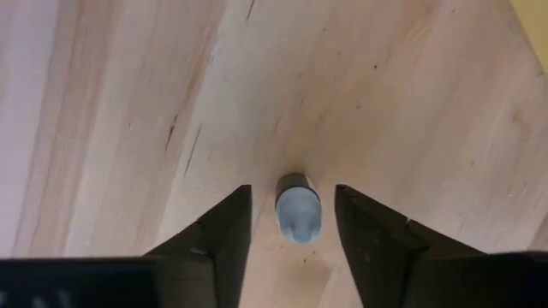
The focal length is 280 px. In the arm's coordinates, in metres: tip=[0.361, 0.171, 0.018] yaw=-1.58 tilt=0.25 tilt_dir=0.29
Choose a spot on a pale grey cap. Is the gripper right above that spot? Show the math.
Pale grey cap: at (298, 210)
Spot straight below the gripper: (299, 201)
Offset right in the image ≈ -0.001 m
Offset up in the image ≈ 0.000 m
Image right, in the arm's axes = (cos(yaw), sin(yaw)) = (cos(-1.58), sin(-1.58)) = (-0.009, -1.000)
Image up, in the arm's axes = (-sin(yaw), cos(yaw)) = (1.000, -0.009)
Move = offset right × image right + offset up × image up = -0.001 × (-0.009, -1.000) + 0.000 × (1.000, -0.009) = (0.000, 0.001) m
Target = tip + move = (0.361, 0.171) + (0.000, 0.001) = (0.361, 0.172) m
Distance to move = √(0.000² + 0.001²) = 0.001 m
Lined up (within 0.02 m)? 0.001 < 0.02, so yes
